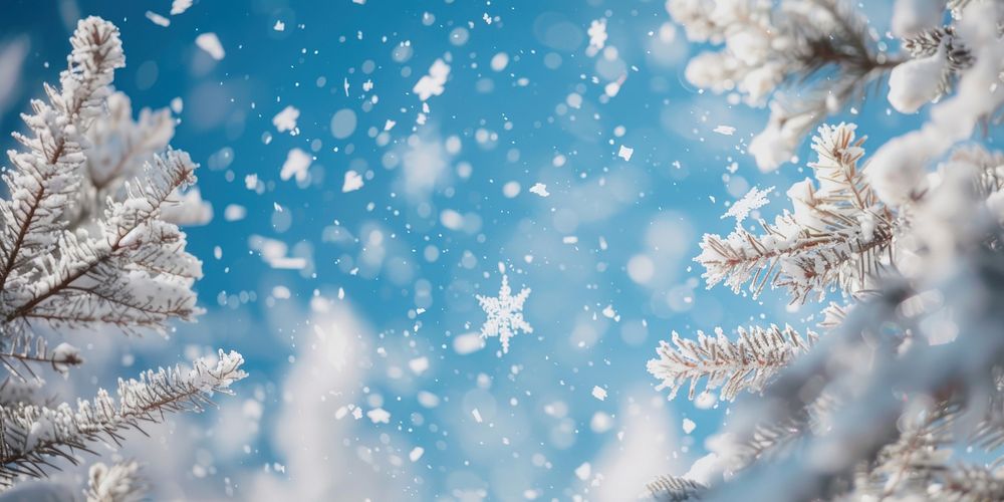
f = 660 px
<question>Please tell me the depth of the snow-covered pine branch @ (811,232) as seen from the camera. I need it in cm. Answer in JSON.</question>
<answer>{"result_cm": 49.8}</answer>
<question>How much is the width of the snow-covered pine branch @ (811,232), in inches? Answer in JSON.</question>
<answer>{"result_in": 3.5}</answer>
